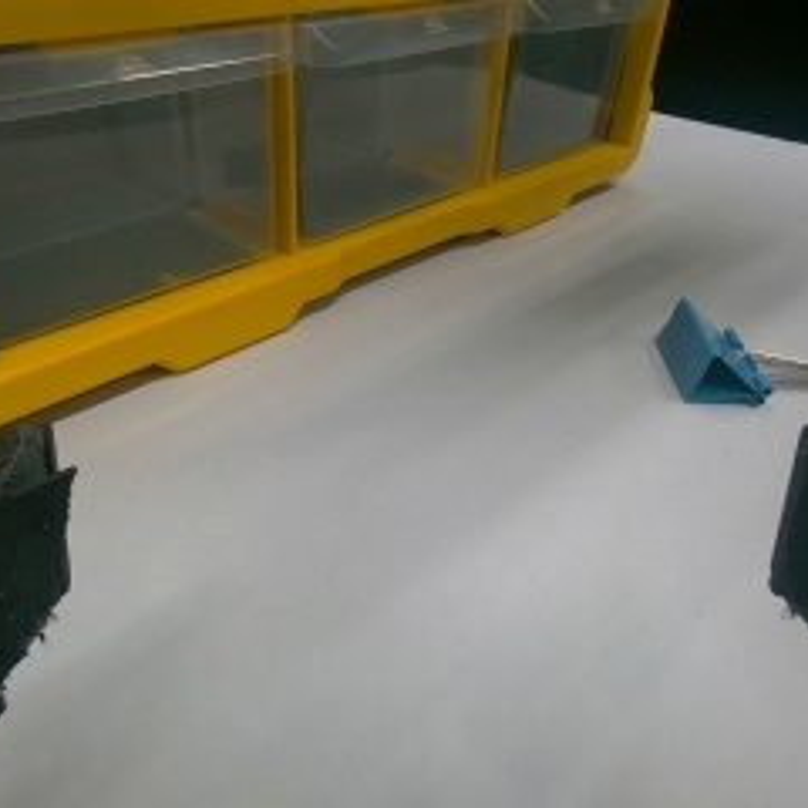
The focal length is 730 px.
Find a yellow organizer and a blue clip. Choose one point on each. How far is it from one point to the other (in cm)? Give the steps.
Yellow organizer: at (99, 176), depth ≈ 21.8 cm
Blue clip: at (712, 368), depth ≈ 25.4 cm
Difference in the image plane ≈ 20.9 cm
Depth difference = 25.4 - 21.8 = 3.6 cm
Total distance = √(difference in the image plane² + depth difference²) = √(20.9² + 3.6²) = 21.2 cm
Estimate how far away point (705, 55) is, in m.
0.56
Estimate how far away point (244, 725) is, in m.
0.15
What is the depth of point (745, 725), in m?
0.16
